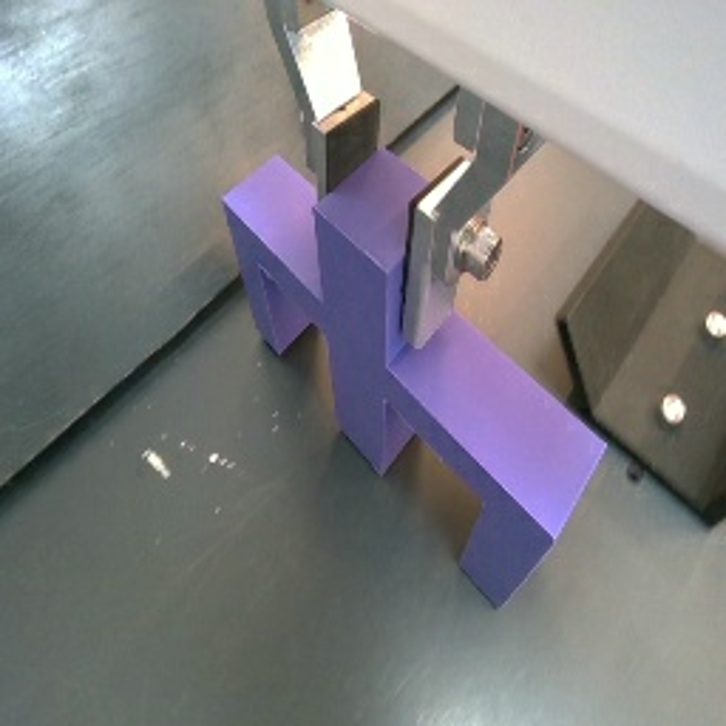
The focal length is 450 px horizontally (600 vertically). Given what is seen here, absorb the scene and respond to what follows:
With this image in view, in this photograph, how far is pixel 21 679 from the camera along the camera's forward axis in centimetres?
17.4

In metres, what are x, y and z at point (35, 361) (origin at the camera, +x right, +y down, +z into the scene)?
(-0.151, -0.002, 0.207)

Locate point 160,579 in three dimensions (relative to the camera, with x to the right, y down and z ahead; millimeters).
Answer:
(-83, 69, 189)

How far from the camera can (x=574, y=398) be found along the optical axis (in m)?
0.219

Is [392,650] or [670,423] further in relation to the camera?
[670,423]

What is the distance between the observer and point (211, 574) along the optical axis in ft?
0.621

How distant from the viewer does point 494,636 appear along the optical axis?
174 mm

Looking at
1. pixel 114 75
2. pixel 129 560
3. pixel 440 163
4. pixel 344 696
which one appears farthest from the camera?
pixel 440 163

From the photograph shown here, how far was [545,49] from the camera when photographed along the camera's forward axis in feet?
0.199

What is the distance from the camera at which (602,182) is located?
0.287 metres

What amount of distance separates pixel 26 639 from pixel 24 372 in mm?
88

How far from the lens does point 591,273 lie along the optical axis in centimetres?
20.5

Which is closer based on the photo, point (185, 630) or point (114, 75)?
point (185, 630)

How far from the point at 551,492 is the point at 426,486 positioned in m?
0.073

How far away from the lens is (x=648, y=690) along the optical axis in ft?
0.536

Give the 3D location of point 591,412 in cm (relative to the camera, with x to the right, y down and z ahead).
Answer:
(11.1, 1.6, 20.7)

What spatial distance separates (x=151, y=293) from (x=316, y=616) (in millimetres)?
148

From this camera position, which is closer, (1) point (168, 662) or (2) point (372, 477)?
(1) point (168, 662)

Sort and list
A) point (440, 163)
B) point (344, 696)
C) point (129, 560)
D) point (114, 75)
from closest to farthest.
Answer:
point (344, 696), point (129, 560), point (114, 75), point (440, 163)

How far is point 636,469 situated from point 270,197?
19.0 cm

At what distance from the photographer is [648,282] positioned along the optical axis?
0.226 m

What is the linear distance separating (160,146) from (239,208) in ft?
0.238
